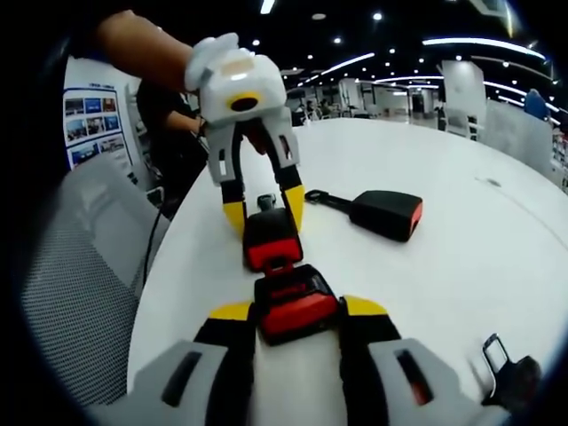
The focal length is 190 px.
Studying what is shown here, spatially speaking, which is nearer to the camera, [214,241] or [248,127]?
[248,127]

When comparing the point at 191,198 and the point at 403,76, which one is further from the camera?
the point at 403,76

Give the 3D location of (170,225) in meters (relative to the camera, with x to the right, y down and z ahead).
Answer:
(-0.212, 0.015, 0.282)

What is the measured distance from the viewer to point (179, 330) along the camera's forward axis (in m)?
0.12

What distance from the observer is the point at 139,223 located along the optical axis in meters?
0.24

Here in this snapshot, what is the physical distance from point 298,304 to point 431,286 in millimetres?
109

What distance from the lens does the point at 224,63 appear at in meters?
0.11

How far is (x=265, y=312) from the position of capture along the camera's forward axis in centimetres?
10.1

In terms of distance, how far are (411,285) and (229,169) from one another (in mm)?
197

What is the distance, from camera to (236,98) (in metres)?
0.12

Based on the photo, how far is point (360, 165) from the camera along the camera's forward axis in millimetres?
356

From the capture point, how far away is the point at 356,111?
4.73 metres

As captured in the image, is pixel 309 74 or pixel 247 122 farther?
pixel 309 74

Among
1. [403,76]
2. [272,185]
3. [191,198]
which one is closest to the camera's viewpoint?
[272,185]

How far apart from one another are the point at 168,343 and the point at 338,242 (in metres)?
0.19

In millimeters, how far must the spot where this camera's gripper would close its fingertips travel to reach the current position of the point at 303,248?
67

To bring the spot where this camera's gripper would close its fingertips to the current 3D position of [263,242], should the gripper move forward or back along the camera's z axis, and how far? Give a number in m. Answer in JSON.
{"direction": "forward", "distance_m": 0.028}

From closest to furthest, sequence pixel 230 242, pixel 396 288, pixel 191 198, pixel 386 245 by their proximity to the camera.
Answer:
pixel 396 288 → pixel 386 245 → pixel 230 242 → pixel 191 198

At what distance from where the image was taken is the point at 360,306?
0.09 metres

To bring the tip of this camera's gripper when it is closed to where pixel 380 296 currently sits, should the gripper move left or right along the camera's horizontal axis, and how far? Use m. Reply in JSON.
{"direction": "right", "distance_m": 0.063}

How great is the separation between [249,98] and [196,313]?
7.24 inches

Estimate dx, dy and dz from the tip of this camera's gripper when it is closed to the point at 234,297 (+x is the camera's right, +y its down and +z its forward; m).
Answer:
(-0.052, 0.007, 0.019)

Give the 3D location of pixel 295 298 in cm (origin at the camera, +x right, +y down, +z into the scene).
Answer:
(0.2, 4.9, 10.6)

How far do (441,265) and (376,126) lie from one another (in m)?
0.93

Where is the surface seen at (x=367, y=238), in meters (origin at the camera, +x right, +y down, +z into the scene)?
(0.078, 0.021, 0.177)

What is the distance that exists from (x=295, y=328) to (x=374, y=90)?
21.980ft

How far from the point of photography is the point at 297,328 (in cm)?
9.8
